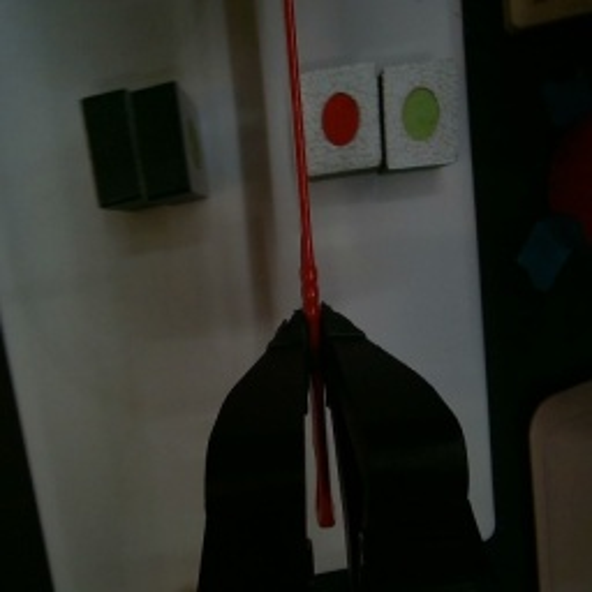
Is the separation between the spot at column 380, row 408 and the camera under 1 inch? No.
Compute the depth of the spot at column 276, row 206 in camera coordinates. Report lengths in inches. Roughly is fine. Around 8 inches.
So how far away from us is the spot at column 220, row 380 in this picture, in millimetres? Around 214 millimetres.
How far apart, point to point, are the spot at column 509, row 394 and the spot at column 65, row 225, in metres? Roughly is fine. Around 0.27 metres.
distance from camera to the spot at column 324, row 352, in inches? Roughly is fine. Around 5 inches.
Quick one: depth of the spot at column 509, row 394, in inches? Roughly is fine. Around 8 inches.
